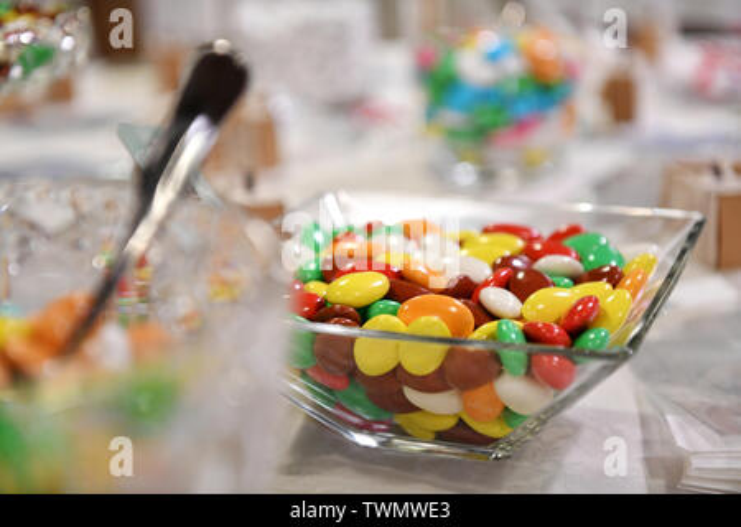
[request] More than 30mm wide: is that true of the yellow candy at (379, 348)? (yes/no)
[reply] no
[request] What is the longest measurement of the red candy at (516, 231)? (in mm)
[reply] approx. 23mm
[request] What length does the yellow candy at (379, 348) have? (in mm)
[reply] approx. 20mm
[request] If you measured the orange candy at (440, 310) with a tape, what would you get along its longest side? (in mm)
[reply] approx. 24mm
